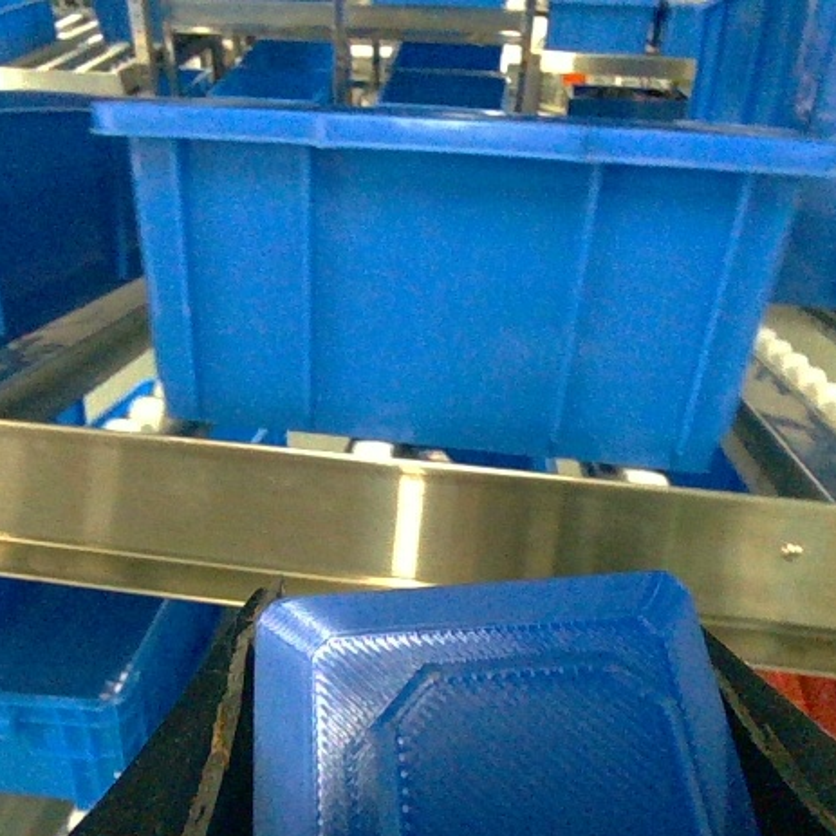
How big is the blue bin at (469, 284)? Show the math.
Real size ≈ 30.5 cm
Edges: (146, 264), (764, 303)
Size in the image = √((764 - 146)² + (303 - 264)²) = 619 px
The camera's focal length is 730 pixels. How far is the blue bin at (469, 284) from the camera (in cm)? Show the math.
Distance = focal length · real size / size in the image = 730 · 30.5 / 619 = 36.0 cm
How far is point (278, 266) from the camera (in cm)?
36.7
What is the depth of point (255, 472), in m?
0.361
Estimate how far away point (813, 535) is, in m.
0.338
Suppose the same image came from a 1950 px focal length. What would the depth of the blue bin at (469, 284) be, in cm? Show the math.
Distance = focal length · real size / size in the image = 1950 · 30.5 / 619 = 96.1 cm
